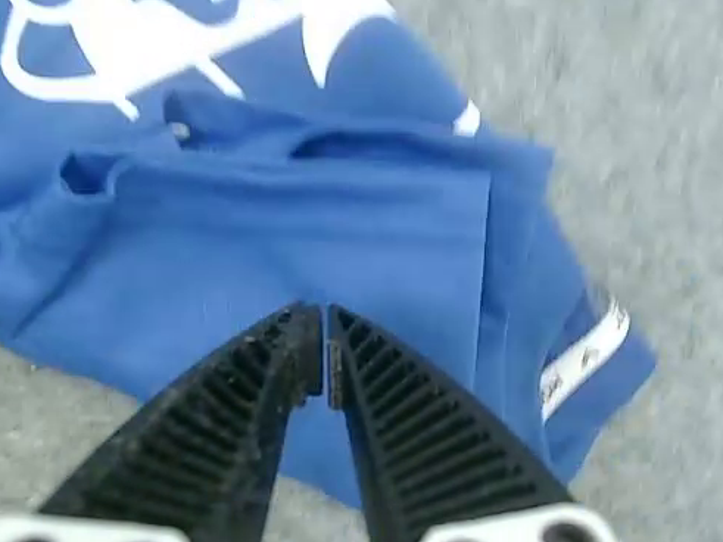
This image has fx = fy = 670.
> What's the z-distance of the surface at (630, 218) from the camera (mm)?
212 millimeters
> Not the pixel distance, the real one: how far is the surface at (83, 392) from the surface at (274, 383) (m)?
0.094 meters
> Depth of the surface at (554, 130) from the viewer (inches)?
7.8 inches
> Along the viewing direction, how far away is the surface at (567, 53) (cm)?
19.3 centimeters
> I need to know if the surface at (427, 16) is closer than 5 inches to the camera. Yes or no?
no
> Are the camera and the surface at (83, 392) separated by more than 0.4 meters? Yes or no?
no
